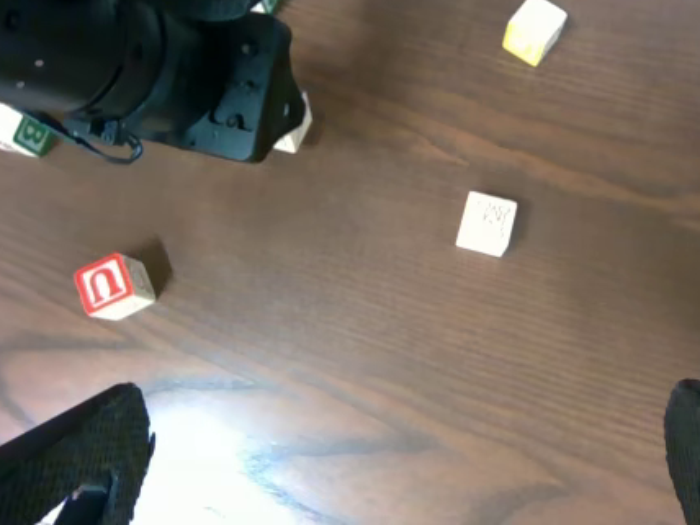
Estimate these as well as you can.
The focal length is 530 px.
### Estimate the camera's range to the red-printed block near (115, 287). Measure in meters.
Depth: 0.320 m.

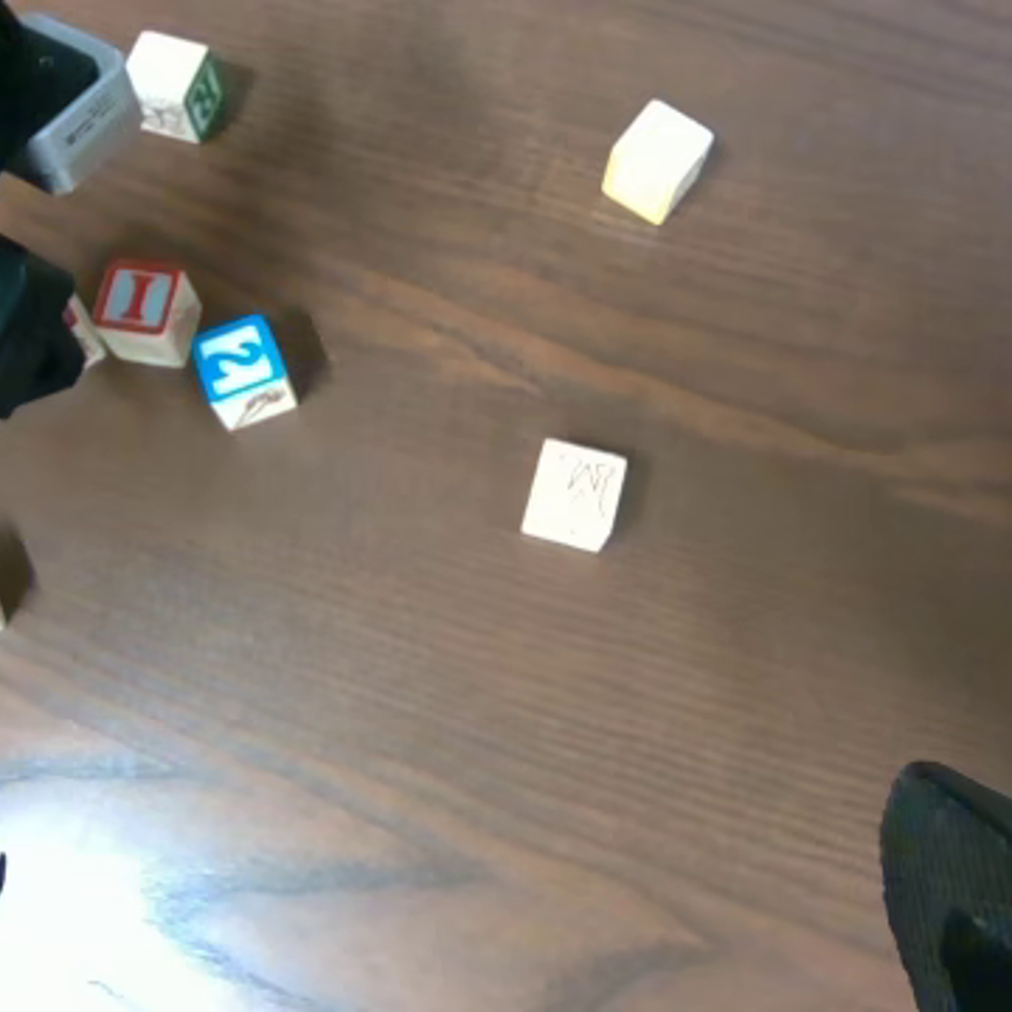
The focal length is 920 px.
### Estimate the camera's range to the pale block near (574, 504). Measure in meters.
Depth: 0.324 m.

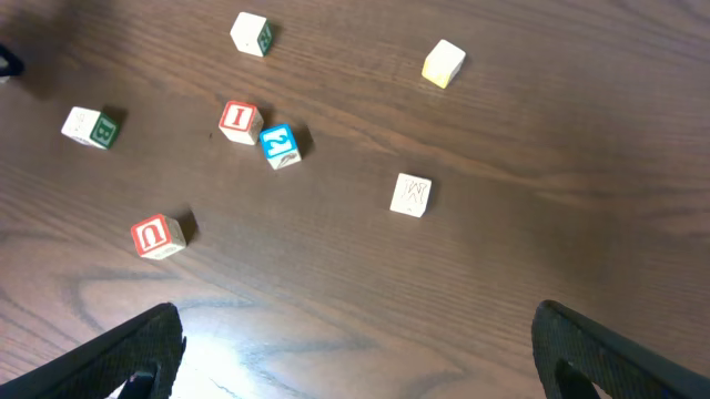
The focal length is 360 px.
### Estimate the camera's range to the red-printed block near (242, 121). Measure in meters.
Depth: 0.349 m.

